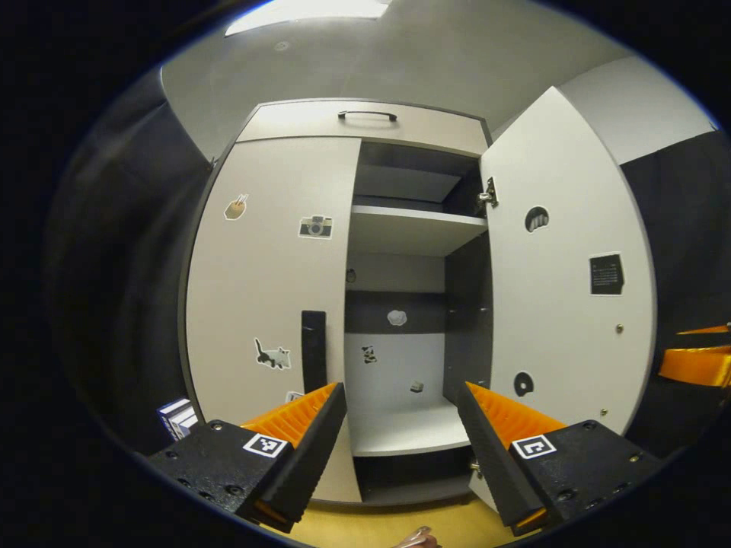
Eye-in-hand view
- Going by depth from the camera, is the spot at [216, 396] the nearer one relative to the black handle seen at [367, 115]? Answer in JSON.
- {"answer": true}
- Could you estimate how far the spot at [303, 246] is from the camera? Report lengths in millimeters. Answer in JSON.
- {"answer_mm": 331}
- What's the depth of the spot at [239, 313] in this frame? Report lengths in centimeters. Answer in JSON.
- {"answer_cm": 30.7}
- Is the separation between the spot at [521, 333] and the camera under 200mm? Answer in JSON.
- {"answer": false}
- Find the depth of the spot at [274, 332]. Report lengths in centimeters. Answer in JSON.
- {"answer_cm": 30.5}
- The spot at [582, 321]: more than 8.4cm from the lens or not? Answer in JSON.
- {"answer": true}
